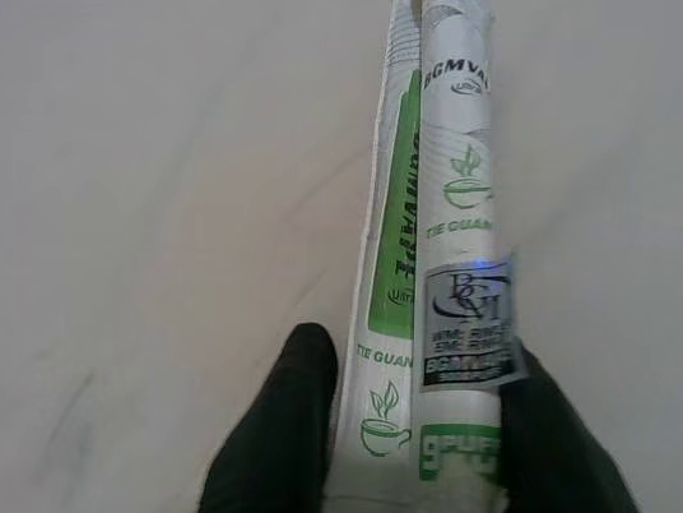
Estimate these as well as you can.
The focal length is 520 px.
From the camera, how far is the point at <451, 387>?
69 mm

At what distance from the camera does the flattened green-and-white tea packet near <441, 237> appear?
81 mm

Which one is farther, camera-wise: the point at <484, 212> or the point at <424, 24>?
the point at <424, 24>

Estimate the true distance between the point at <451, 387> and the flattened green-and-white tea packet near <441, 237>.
23 mm

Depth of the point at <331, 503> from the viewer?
74 mm

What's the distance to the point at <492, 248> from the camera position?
78 mm

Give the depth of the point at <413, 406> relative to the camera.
73 mm

